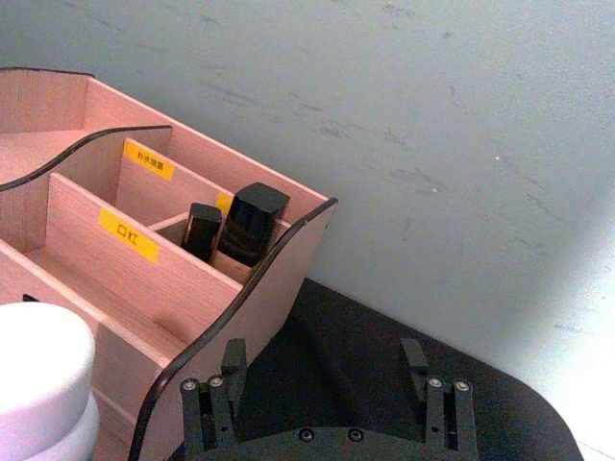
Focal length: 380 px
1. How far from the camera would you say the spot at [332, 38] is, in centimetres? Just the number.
35.6
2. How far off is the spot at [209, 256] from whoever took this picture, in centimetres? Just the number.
24.9
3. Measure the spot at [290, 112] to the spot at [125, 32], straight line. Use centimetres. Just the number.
20.7
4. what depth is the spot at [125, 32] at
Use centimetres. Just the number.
41.2
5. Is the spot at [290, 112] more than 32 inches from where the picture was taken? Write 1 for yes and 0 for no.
0
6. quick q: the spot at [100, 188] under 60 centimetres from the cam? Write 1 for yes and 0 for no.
1
